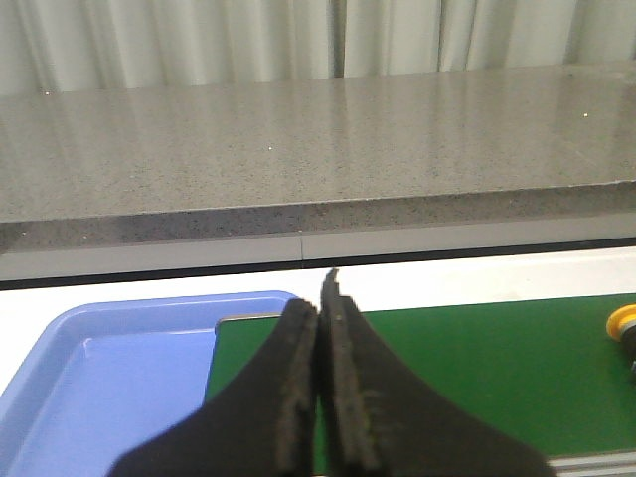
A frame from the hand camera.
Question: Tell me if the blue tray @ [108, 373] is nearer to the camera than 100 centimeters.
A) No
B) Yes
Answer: B

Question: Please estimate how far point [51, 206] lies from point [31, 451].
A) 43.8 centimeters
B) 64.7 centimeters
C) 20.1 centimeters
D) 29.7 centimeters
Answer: D

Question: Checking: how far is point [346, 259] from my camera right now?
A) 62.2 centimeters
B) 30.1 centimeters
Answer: A

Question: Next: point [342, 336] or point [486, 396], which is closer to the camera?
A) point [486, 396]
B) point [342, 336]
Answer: B

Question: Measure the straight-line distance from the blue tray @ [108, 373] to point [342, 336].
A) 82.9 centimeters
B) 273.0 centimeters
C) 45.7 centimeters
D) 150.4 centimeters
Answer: C

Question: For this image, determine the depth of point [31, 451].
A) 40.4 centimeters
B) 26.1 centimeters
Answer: A

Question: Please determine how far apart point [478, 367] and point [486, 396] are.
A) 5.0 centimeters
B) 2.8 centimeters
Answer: B

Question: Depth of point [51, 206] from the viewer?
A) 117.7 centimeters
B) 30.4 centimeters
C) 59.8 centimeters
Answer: C

